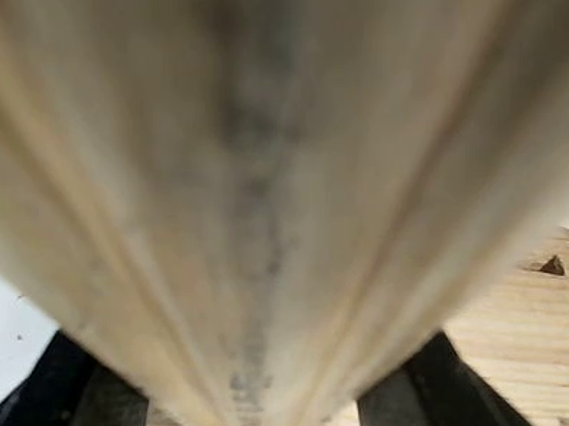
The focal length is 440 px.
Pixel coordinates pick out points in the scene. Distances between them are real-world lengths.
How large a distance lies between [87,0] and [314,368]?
0.167ft

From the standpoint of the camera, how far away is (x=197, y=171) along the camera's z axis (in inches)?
1.64

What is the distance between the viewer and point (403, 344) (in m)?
0.064

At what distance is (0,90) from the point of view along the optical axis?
3.8 centimetres

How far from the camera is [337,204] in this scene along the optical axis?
1.76 inches

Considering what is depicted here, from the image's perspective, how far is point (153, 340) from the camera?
0.192 feet

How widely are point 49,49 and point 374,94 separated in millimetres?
26

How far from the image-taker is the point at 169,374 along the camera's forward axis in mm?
64

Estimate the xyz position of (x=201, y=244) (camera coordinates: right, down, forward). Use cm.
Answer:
(-0.9, 0.3, 4.7)

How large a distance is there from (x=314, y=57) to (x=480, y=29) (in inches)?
0.51

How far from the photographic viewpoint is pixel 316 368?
0.062 m

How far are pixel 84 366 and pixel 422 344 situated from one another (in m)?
0.052

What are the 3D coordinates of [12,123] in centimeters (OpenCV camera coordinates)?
(-2.4, -0.8, 3.9)

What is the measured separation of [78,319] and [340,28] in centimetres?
4.8

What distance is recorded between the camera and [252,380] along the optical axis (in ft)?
0.201

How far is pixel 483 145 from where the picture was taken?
43 millimetres

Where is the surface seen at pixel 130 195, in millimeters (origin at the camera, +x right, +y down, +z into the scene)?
(-15, -2, 44)
